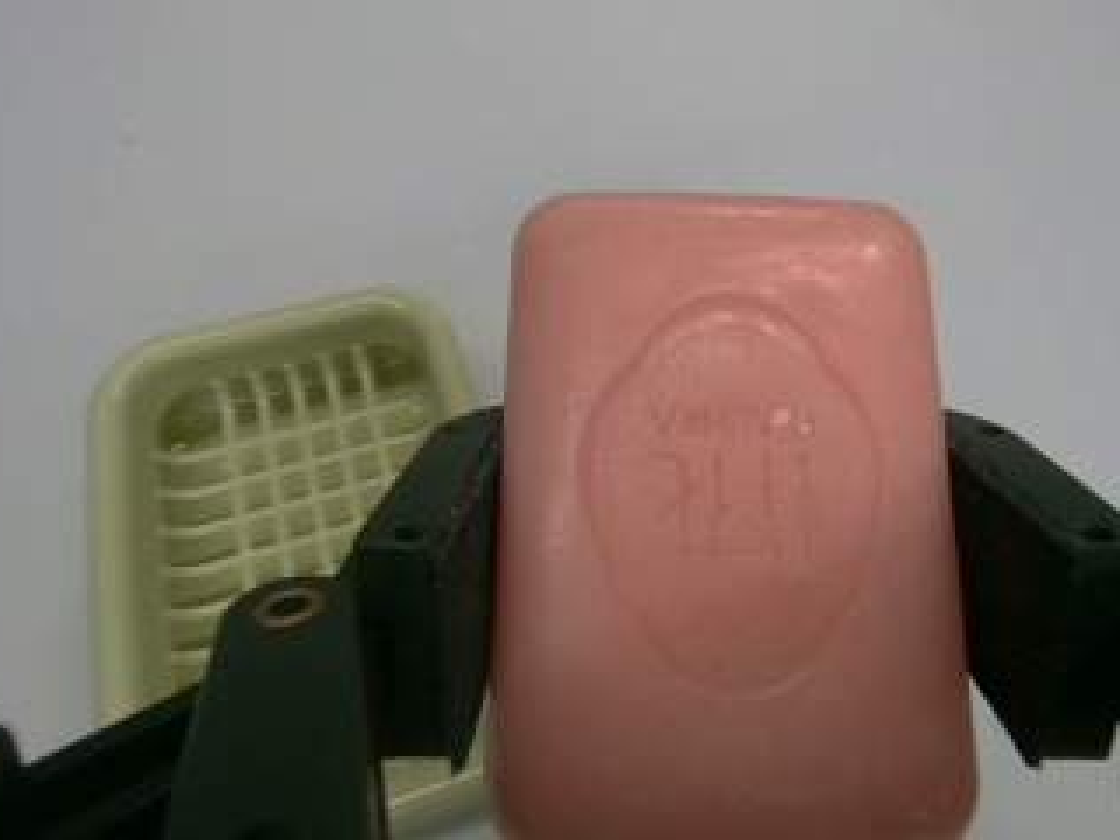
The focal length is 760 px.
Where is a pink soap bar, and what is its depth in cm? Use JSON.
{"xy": [729, 684], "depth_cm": 7.5}
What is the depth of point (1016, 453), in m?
0.08
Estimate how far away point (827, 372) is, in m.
0.08
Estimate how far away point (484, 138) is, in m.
0.26
